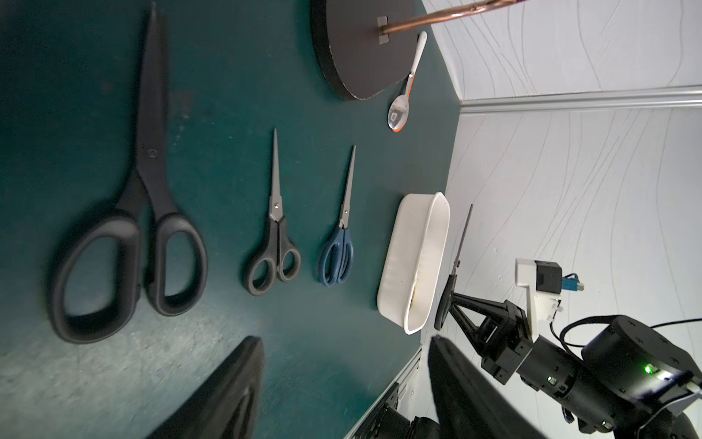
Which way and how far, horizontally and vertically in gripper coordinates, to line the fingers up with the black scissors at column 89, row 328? Left: 14.0cm, down: 2.5cm.
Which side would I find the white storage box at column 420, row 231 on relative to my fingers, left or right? Right.
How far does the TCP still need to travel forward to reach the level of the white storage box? 30.9cm.
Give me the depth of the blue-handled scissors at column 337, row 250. 30.8cm.
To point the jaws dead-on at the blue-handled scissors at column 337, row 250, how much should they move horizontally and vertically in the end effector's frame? Left: 1.2cm, down: 9.1cm.
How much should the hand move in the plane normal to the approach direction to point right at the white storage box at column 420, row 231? Right: 12.9cm, down: 13.4cm.
